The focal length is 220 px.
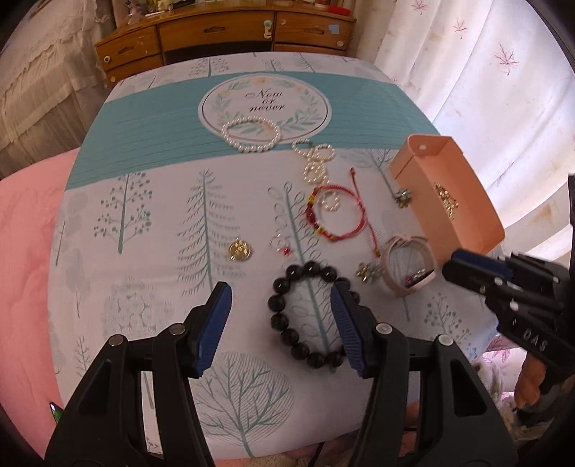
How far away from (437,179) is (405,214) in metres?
0.107

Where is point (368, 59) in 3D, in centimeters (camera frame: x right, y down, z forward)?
(32.9, -63.1, 61.6)

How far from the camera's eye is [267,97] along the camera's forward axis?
1.011 ft

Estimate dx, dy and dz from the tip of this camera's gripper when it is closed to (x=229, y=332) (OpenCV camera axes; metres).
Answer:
(-0.044, 0.055, 0.037)

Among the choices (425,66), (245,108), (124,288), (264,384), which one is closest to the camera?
(264,384)

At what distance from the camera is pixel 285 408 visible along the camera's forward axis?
0.140 metres

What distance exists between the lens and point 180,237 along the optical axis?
19.9 cm

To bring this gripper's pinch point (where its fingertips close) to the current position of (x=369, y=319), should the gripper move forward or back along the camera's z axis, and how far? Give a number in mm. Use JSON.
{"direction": "back", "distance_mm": 49}

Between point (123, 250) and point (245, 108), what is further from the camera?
point (245, 108)

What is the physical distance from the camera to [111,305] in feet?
0.527

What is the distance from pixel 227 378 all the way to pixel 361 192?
0.235 meters

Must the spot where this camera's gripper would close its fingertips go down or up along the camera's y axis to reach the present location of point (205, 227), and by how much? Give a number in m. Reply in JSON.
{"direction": "up", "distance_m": 0.033}

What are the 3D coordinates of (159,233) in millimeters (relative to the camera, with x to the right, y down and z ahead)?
(-124, 8, 199)

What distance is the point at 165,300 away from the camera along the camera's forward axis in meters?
0.172

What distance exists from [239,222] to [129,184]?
153 millimetres

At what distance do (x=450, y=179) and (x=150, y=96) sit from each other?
53.9cm

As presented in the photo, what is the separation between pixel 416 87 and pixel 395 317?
625 millimetres

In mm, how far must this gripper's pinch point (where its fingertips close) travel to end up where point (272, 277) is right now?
63

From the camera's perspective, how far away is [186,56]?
0.696 metres

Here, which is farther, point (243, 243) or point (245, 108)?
point (245, 108)

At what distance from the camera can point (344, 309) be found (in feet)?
0.307

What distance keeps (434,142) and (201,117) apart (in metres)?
0.346

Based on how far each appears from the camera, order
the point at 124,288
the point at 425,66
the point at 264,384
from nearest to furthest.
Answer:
1. the point at 264,384
2. the point at 124,288
3. the point at 425,66

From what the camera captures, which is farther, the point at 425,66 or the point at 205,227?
the point at 425,66

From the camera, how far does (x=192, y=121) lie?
27.2 cm

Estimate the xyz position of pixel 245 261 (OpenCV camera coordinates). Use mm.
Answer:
(-33, 32, 196)

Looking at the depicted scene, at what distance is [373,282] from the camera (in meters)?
0.197
